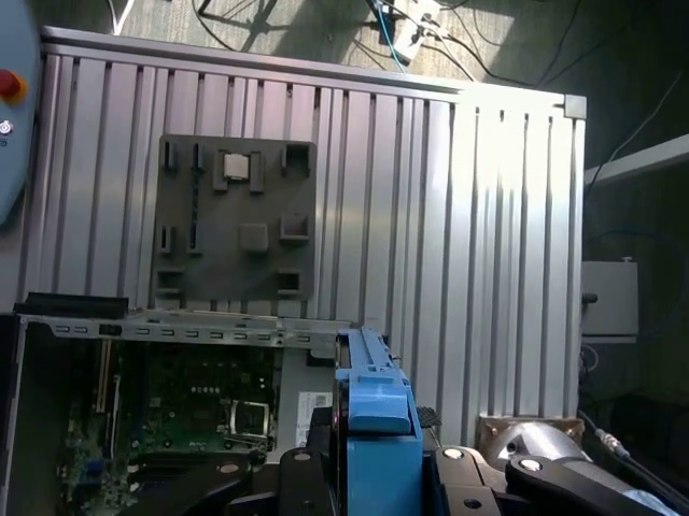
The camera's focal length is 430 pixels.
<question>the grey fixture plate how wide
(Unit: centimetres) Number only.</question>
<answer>20.6</answer>
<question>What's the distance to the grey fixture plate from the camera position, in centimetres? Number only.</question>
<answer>43.5</answer>
